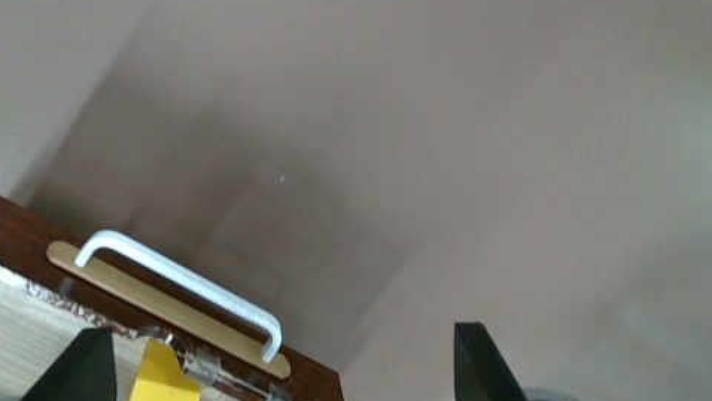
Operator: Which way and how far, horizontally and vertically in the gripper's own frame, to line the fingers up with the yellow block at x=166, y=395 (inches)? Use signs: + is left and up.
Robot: (4.1, -6.6)
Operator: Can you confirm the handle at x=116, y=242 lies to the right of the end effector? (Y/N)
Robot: N
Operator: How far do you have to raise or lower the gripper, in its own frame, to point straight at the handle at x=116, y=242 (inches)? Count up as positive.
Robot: -2.0
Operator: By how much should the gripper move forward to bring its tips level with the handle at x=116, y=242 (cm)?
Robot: 24.1
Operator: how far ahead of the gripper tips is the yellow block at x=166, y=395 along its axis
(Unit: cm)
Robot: 24.3
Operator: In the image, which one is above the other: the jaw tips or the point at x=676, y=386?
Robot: the jaw tips
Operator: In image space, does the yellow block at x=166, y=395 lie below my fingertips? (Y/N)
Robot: Y
